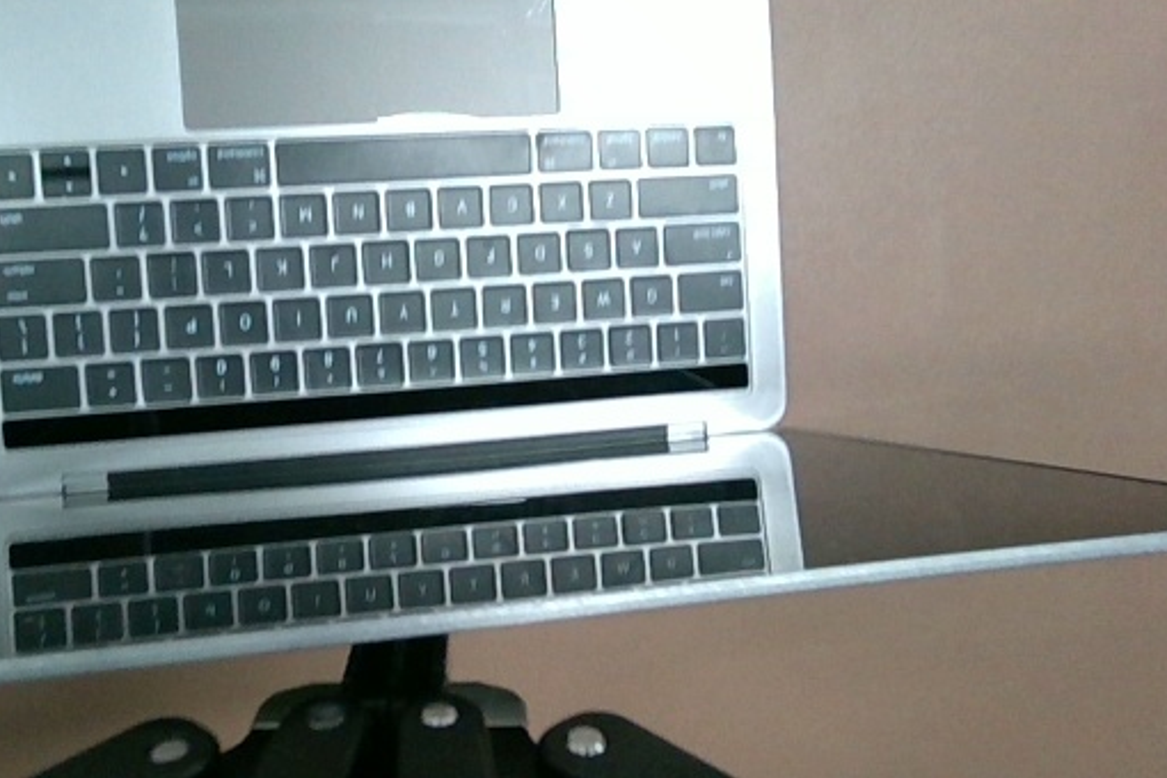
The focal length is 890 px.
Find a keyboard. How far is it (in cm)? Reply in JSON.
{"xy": [204, 580], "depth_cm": 23.2}
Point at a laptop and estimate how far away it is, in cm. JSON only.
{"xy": [355, 195], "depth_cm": 31.6}
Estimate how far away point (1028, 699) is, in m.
0.370
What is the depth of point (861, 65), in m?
0.348
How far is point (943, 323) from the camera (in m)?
0.358
